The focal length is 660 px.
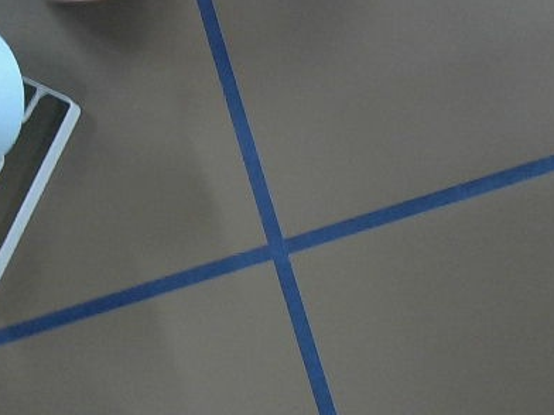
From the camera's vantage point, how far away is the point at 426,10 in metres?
0.428

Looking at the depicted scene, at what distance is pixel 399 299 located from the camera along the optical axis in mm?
405

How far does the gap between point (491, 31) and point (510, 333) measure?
192 mm

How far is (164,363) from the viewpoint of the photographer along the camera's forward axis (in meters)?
0.409

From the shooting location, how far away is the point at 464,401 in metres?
0.394

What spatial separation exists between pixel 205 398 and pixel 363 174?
170 mm

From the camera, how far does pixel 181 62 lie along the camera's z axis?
43.5cm

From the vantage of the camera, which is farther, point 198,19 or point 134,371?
point 198,19

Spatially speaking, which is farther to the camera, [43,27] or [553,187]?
[43,27]

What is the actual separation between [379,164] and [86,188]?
0.189 metres

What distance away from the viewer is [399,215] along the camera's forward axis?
0.412m

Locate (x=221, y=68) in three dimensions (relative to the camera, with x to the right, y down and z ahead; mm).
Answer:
(-37, -92, 432)

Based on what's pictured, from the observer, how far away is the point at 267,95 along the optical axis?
428 mm

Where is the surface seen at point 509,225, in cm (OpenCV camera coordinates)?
(14.4, 1.1, 40.6)

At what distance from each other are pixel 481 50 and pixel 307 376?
235 millimetres

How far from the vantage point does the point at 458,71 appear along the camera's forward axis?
42.2cm

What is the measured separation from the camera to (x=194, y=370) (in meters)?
0.408

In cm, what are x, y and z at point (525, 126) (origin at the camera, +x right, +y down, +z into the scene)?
(15.7, -5.1, 41.4)

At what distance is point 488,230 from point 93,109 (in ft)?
0.871

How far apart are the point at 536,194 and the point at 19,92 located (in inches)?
12.05
